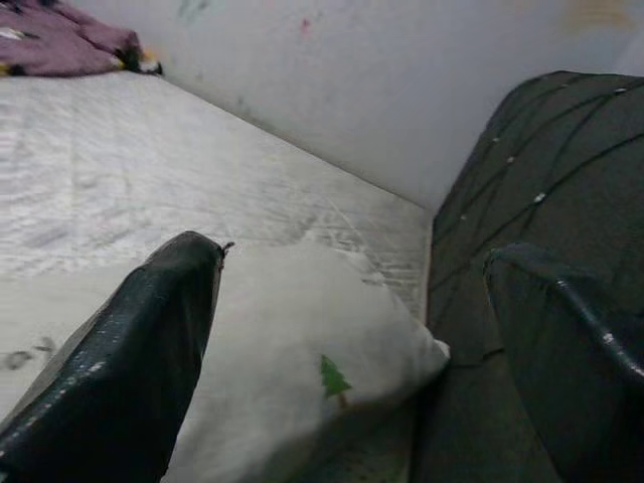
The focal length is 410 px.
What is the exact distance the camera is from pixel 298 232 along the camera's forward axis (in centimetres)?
99.1

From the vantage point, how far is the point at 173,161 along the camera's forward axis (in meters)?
1.055

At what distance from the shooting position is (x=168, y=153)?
108.5 cm

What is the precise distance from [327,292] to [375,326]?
3.04 inches

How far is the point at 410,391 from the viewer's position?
1.780 feet

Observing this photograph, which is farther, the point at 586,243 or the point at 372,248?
the point at 372,248

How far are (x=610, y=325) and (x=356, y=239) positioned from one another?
1011mm

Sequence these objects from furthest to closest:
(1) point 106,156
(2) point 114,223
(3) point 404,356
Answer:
(1) point 106,156 → (2) point 114,223 → (3) point 404,356

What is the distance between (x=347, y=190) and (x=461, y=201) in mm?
380

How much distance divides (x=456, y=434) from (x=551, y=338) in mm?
464

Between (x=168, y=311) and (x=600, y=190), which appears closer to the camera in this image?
(x=168, y=311)

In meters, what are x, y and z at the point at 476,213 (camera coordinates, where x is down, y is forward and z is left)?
(-0.049, 0.893, -0.335)

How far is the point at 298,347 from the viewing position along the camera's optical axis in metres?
0.441

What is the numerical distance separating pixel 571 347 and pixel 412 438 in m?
0.596

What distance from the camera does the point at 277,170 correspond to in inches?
49.91

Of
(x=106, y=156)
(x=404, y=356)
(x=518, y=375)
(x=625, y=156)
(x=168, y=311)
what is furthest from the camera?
(x=106, y=156)

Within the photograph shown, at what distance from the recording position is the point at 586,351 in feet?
0.218

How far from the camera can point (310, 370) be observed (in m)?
0.432

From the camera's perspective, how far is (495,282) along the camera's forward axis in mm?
101

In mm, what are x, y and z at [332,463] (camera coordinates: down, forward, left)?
(283, 513, -13)

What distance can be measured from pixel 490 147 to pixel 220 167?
730mm

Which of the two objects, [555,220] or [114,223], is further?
[114,223]

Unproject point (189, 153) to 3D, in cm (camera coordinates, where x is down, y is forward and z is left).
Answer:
(-22.8, 113.4, 36.3)
